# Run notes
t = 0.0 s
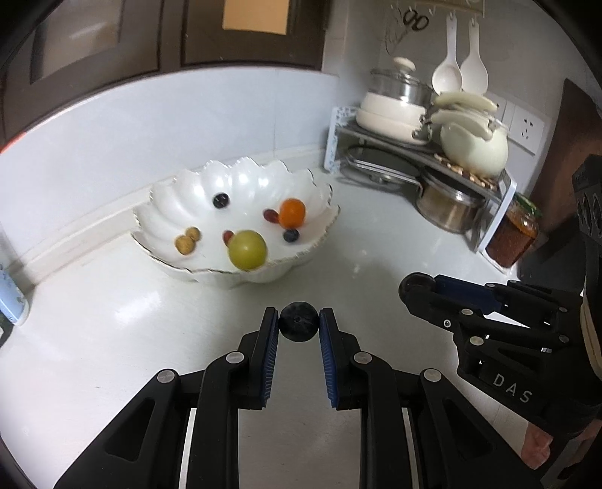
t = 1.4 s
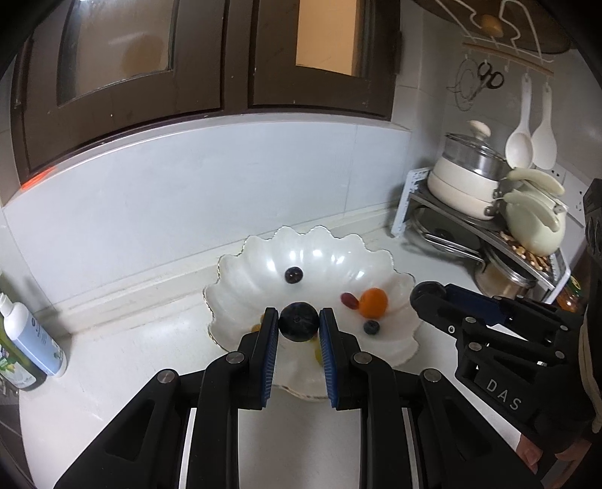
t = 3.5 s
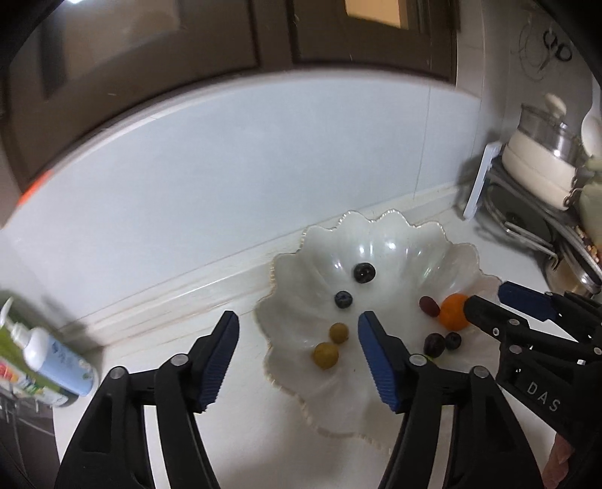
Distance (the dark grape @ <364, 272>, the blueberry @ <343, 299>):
4.7 cm
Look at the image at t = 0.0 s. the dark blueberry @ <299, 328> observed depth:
11.7 cm
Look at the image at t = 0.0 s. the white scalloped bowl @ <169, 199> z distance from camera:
33.0 cm
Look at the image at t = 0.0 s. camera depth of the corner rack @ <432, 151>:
38.7 cm
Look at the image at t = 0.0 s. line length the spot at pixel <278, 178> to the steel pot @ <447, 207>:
33.5 cm
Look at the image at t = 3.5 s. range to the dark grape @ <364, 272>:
29.0 cm
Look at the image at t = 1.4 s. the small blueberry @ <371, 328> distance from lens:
30.0 cm
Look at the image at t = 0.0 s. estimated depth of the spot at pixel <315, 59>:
43.7 cm
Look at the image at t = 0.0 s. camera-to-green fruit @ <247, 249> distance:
26.5 cm
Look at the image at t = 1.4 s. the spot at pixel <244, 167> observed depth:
30.4 cm
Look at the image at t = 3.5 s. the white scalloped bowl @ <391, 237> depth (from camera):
30.4 cm
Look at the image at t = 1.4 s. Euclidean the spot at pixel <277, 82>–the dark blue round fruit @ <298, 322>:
37.2 cm
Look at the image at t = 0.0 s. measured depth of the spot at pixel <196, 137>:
34.6 cm
